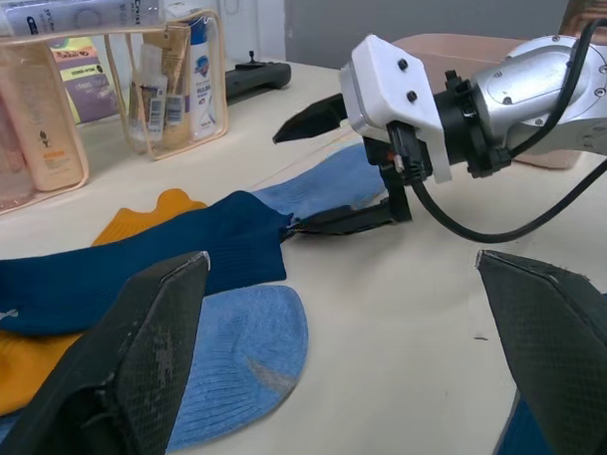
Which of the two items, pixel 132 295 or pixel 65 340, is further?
pixel 65 340

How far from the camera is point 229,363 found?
0.647ft

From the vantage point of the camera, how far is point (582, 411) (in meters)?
0.063

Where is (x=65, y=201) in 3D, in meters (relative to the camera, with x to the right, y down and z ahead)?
(-0.212, -0.023, 0.351)

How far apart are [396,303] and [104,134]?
1.348ft

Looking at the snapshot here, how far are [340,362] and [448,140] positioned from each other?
0.143 meters

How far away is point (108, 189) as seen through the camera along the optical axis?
368mm

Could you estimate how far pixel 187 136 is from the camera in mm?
441

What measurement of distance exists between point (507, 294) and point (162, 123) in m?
0.394

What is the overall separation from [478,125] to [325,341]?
6.05 inches

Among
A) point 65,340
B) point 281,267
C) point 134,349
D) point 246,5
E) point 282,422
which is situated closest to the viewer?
point 134,349

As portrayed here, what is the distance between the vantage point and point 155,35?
36.5 cm

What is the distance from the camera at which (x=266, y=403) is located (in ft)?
0.589

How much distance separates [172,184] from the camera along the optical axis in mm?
376

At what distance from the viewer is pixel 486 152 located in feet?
0.762

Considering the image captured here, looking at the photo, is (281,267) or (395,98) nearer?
(395,98)

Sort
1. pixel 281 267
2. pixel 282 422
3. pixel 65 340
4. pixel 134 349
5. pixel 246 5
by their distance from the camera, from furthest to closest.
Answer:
pixel 246 5
pixel 281 267
pixel 65 340
pixel 282 422
pixel 134 349

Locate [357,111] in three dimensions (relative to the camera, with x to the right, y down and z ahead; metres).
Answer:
(0.027, -0.059, 0.201)

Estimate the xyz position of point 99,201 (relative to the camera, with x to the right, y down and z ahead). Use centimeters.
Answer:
(-18.1, -2.3, 35.1)

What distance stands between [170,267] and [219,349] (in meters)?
0.135

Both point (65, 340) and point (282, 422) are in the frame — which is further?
point (65, 340)

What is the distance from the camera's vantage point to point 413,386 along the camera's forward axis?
0.194 metres

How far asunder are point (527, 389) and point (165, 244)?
0.249 metres
